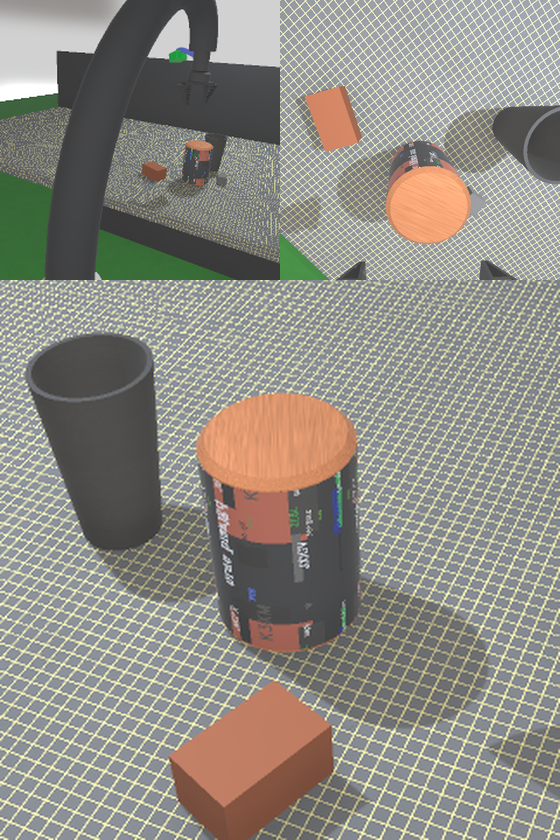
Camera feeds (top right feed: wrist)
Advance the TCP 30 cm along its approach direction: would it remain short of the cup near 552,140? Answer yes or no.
no
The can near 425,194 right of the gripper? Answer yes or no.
yes
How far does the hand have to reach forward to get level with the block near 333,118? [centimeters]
~18.1 cm
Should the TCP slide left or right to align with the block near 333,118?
left
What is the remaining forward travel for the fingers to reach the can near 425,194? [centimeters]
~10.3 cm
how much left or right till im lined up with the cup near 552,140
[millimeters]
right 145 mm
